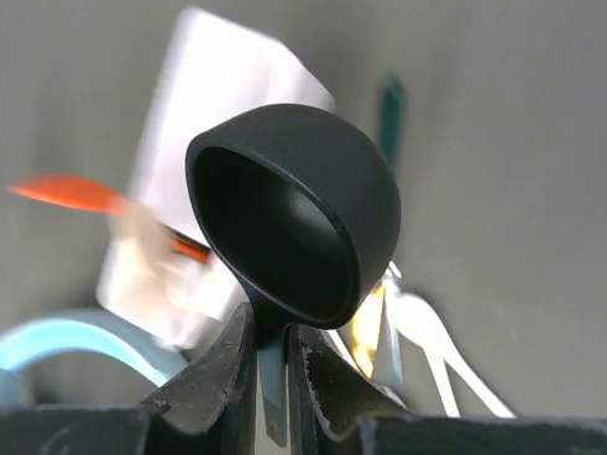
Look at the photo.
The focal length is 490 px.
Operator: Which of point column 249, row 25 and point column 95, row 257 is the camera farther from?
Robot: point column 95, row 257
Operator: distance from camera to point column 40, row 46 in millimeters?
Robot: 356
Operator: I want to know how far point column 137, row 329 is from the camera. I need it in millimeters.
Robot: 342
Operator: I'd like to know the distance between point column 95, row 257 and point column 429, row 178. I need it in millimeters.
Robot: 253
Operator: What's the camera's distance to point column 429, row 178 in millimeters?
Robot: 301
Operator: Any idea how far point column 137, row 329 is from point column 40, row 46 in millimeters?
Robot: 222
